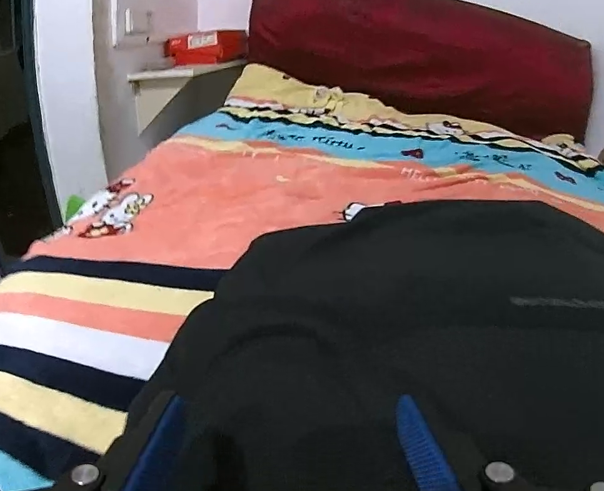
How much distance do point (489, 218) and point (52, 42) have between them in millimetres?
1274

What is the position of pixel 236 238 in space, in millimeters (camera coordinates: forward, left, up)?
(481, 83, 9)

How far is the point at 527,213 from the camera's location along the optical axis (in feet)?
0.82

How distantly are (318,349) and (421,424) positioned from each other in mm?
84

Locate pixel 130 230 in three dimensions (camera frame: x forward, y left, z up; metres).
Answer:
(0.521, 0.248, 0.027)

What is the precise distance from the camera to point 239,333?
0.19 meters

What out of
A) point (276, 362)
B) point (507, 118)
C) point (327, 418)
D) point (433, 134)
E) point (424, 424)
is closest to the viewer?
point (424, 424)

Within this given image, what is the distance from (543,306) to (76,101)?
1262 millimetres

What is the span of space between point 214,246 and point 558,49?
5.317 ft

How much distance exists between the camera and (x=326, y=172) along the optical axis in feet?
2.54

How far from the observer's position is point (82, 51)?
914 mm

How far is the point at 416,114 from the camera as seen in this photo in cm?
138.9

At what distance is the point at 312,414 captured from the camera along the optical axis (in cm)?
14.2

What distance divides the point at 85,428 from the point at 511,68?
1.66 m

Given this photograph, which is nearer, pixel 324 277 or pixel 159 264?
pixel 324 277

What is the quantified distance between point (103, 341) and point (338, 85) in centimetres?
133.3

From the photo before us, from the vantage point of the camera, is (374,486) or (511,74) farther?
(511,74)

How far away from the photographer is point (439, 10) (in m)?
1.23

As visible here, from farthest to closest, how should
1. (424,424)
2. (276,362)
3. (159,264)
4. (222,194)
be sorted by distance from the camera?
(222,194)
(159,264)
(276,362)
(424,424)

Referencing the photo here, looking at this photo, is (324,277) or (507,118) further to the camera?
(507,118)

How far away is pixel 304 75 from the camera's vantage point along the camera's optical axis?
1.40 m

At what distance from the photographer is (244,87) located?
1.35 metres

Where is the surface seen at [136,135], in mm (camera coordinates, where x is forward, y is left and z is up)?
(1244, 580, 406)
